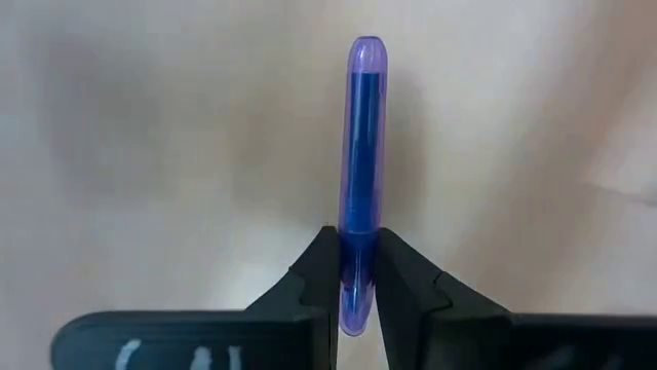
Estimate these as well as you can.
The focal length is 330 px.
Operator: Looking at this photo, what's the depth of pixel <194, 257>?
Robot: about 11.2 centimeters
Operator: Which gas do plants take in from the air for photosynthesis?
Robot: Carbon dioxide
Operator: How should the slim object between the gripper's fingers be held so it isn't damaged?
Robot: Grip it gently but firmly around its sides, without squeezing too hard.
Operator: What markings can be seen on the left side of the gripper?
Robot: There are a few short, pale marks on its black surface.
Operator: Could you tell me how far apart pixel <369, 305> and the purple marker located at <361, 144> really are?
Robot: about 5.1 centimeters
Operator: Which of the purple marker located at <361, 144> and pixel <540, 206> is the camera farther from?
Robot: pixel <540, 206>
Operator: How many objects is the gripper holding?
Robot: Just one
